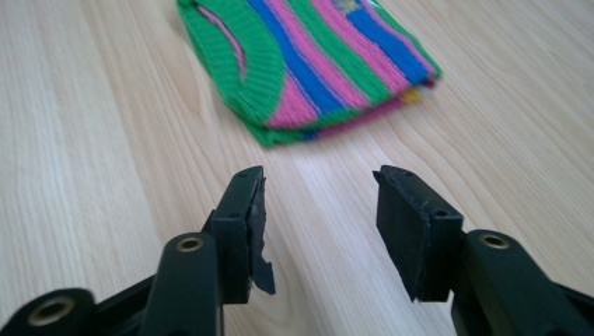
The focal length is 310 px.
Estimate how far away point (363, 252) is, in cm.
15.3
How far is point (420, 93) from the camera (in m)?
0.209
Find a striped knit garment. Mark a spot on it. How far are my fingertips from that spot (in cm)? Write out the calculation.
Where the fingertips would meet: pixel (320, 185), depth ≈ 11.2 cm
Striped knit garment: pixel (314, 63), depth ≈ 18.7 cm
Forward = object depth - fingertip depth = 18.7 - 11.2 = 7.5 cm
Right of the fingertips ≈ 0.2 cm
Down from the fingertips ≈ -7.0 cm
Distance = √(forward² + right² + down²) = √(7.5² + 0.2² + (-7.0)²) = 10.3 cm
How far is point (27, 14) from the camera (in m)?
0.187
